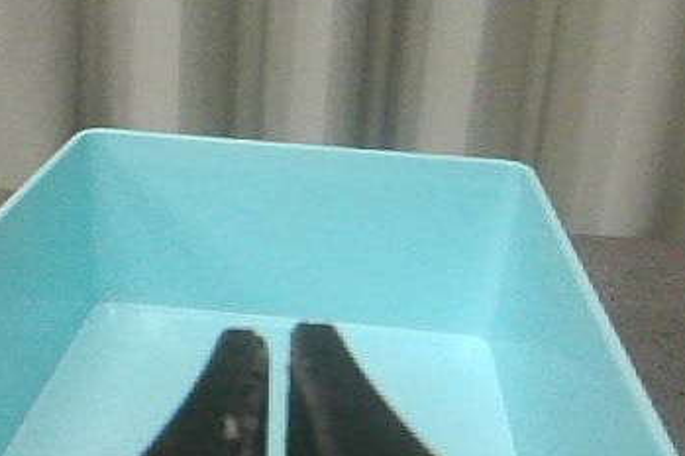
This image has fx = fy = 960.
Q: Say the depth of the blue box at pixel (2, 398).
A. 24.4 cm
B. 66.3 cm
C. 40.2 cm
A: C. 40.2 cm
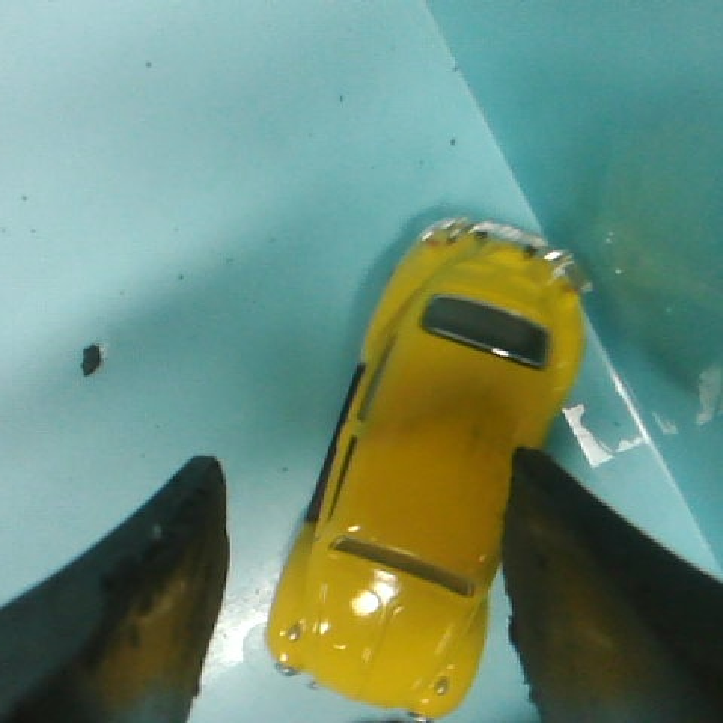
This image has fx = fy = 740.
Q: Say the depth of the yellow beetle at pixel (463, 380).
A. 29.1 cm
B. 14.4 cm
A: B. 14.4 cm
